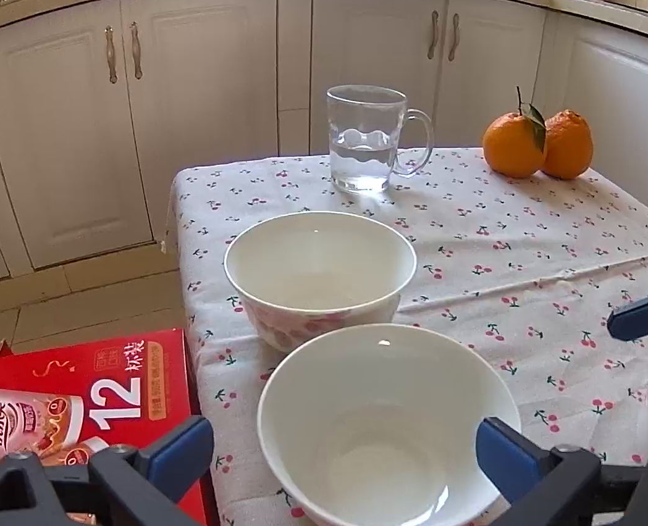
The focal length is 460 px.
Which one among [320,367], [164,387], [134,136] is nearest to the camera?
[320,367]

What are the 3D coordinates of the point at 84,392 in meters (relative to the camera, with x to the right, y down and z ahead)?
(-0.163, 0.083, 0.272)

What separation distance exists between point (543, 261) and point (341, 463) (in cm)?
26.3

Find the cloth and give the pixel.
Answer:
(507, 244)

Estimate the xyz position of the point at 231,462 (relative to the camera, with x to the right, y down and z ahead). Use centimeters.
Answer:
(-4.7, 9.7, 20.9)

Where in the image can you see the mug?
(367, 140)

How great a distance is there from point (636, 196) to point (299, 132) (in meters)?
0.928

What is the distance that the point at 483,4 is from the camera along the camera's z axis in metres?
1.116

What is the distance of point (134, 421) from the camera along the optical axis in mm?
256

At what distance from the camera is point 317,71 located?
1.116 metres

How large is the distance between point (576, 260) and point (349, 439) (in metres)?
0.284

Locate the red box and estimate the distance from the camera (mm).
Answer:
(24, 411), 254 mm

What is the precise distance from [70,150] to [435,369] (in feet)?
3.624

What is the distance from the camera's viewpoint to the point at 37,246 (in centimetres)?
109.9

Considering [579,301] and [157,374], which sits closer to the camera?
[157,374]

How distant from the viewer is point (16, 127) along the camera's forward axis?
91.4 centimetres

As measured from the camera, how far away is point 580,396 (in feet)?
0.803

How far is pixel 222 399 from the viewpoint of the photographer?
9.45 inches

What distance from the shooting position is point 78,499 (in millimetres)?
81
